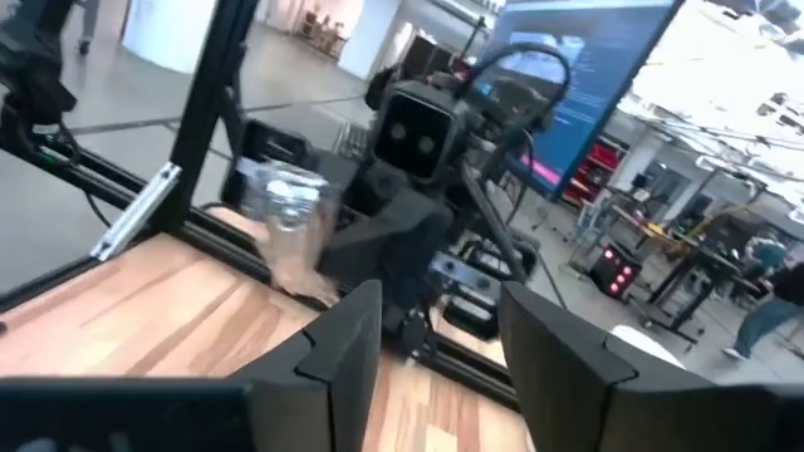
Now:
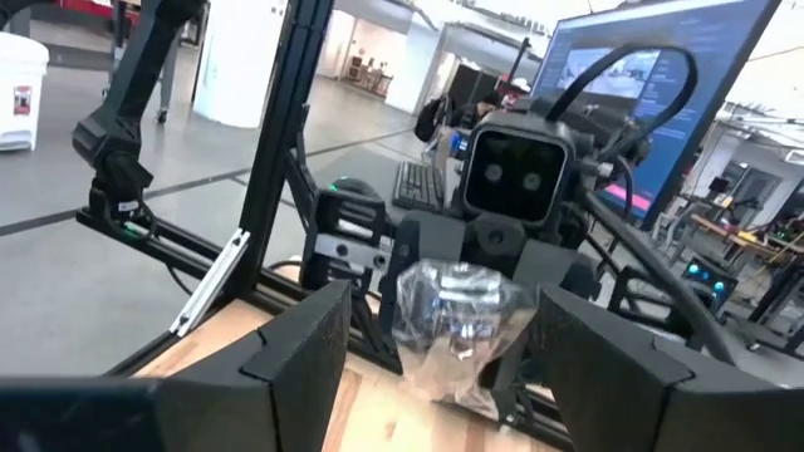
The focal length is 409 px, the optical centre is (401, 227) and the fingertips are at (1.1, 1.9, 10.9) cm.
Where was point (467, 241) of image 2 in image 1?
[361, 181]
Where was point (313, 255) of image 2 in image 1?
[234, 174]
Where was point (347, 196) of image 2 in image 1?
[275, 129]
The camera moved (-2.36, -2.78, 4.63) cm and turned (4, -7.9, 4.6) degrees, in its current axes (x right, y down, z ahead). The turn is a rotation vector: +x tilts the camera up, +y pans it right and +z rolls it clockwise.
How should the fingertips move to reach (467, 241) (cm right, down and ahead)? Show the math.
Same point in image 1: (361, 181)
Lens distortion: small
Without the rotation = (361, 181) rotated by (-4, 7.9, -4.6) degrees = (415, 211)
Disparity in x = 415 - 467 = -52 px
Pixels from centre = 415 - 401 = 14 px
Depth = (focal length * move right - pixels from centre * move ahead) / disparity = (409 * (-2.36) - 14 * 4.63) / (-52) = (-965.24 - 64.82) / (-52) = -1030.06 / (-52) = 19.8 cm
Right of the camera = (x - centre x) * depth / focal length = (467 - 401) * 19.8 / 409 = 3.2 cm
Down from the camera = (y - centre y) * depth / focal length = (241 - 227) * 19.8 / 409 = 0.7 cm
Offset = (right, down, depth) - fingertips = (3.2, 0.7, 19.8) - (1.1, 1.9, 10.9) = (2.1, -1.2, 8.9) cm
Is that point where the fingertips would close? no
